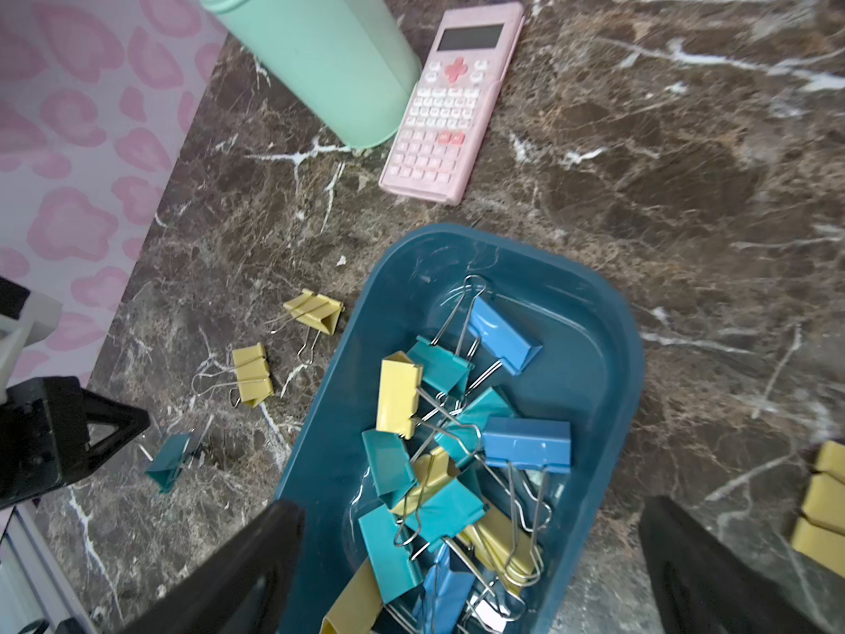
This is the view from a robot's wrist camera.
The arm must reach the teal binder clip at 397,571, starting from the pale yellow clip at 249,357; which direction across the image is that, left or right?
Right.
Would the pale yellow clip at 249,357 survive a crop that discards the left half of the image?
No.
